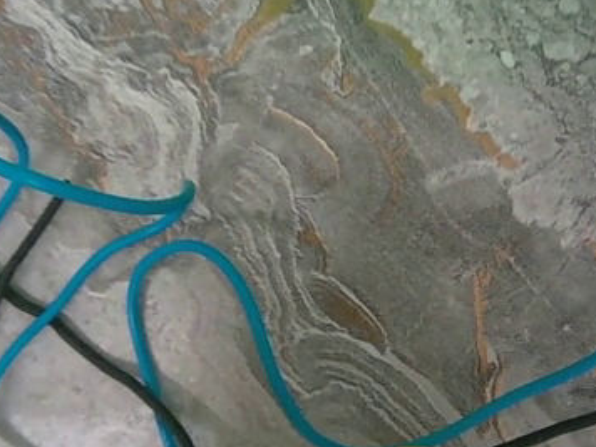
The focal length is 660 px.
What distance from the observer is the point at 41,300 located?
0.111 m

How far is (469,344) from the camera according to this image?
106 millimetres

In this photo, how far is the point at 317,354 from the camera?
10.8cm

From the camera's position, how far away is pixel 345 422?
4.21 inches

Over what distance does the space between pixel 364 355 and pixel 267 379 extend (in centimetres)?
1.7

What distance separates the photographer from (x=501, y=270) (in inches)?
4.17

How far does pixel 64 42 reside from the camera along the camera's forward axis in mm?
112

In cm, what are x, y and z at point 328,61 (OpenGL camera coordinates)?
(0.5, 2.7, -10.9)

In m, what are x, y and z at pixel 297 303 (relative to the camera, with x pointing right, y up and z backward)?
(0.000, -0.013, -0.108)

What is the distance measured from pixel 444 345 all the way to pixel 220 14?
0.218 ft

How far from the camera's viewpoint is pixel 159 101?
0.362 ft

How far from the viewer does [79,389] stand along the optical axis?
110 mm

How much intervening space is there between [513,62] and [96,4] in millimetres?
70

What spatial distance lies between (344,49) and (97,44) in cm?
4.1

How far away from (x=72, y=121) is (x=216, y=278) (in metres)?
0.036

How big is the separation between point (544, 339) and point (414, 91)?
46mm

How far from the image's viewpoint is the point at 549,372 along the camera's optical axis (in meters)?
0.105

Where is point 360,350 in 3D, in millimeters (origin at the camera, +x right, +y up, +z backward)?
(10, -21, -107)
